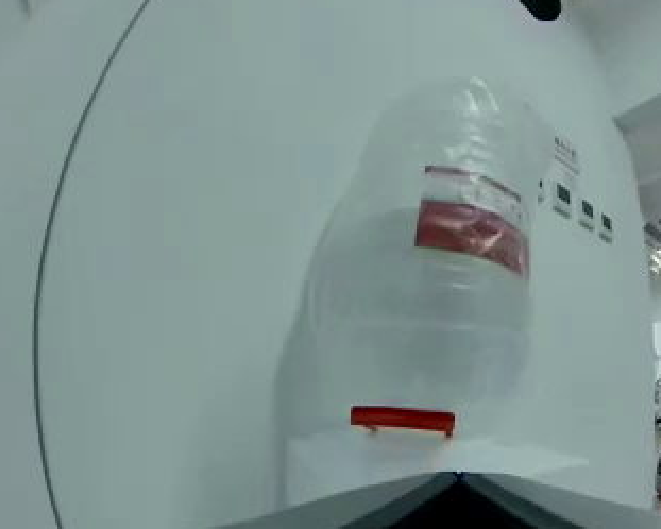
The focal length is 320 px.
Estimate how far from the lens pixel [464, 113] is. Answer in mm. In camera coordinates, pixel [464, 113] has a depth of 353 millimetres.
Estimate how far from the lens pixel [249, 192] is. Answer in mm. In camera coordinates, pixel [249, 192] has a depth of 508 millimetres.
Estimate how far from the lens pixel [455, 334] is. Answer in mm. In camera coordinates, pixel [455, 334] has a depth of 325 millimetres.
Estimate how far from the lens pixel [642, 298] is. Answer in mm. In camera coordinates, pixel [642, 298] has a depth of 812 millimetres.
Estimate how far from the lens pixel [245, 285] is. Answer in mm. In camera coordinates, pixel [245, 285] has a depth of 478 millimetres.
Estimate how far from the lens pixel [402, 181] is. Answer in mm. In camera coordinates, pixel [402, 181] has a depth of 362 millimetres.
